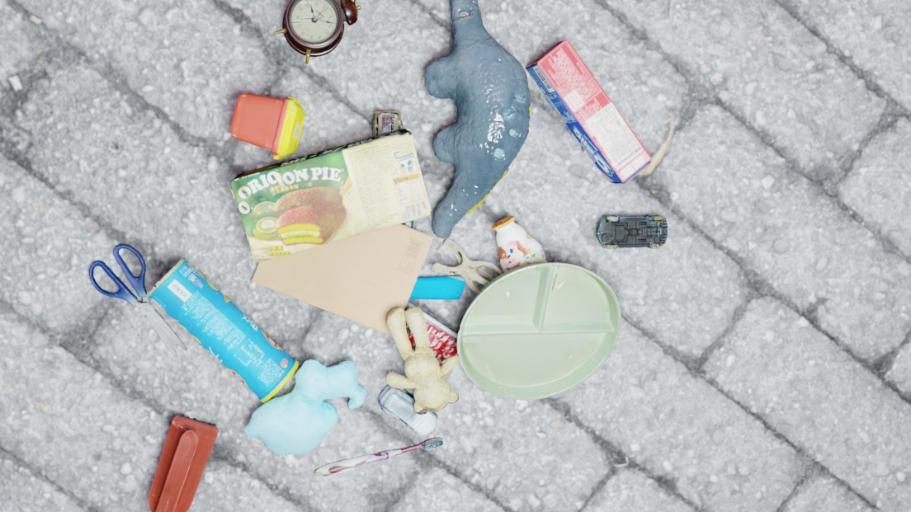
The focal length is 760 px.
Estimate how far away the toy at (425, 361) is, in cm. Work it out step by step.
Opposite edges: (418, 307), (418, 413)
True size across the line of sight ~ 14.5 cm
Size in the image = 413 - 307 = 106 px
Distance = focal length * true size / size in the image = 760 * 14.5 / 106 = 104.0 cm
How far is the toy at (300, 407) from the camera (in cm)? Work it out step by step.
Opposite edges: (267, 448), (354, 363)
True size across the line of sight ~ 16.6 cm
Size in the image = sqrt((354 - 267)**2 + (448 - 363)**2) = 122 px
Distance = focal length * true size / size in the image = 760 * 16.6 / 122 = 103.4 cm
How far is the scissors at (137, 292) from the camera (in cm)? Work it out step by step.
Opposite edges: (113, 248), (185, 349)
True size across the line of sight ~ 16.7 cm
Size in the image = sqrt((185 - 113)**2 + (349 - 248)**2) = 124 px
Distance = focal length * true size / size in the image = 760 * 16.7 / 124 = 102.4 cm
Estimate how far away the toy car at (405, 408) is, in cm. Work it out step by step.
Opposite edges: (381, 391), (434, 429)
True size across the line of sight ~ 9.1 cm
Size in the image = sqrt((434 - 381)**2 + (429 - 391)**2) = 65 px
Distance = focal length * true size / size in the image = 760 * 9.1 / 65 = 106.4 cm
